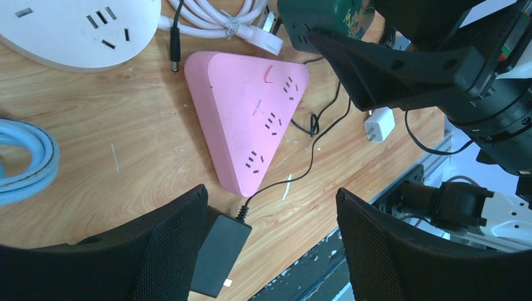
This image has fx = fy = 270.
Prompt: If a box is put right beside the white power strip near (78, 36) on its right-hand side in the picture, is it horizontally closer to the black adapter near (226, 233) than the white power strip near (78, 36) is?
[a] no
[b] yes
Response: b

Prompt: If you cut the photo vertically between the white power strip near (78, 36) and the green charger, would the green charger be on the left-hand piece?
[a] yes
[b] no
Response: b

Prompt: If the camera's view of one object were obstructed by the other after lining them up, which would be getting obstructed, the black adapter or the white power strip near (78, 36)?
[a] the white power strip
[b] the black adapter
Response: b

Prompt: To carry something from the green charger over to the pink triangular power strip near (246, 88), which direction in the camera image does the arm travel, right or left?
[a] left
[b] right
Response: a

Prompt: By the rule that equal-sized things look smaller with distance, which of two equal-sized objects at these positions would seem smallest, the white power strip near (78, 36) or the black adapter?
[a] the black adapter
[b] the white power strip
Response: a

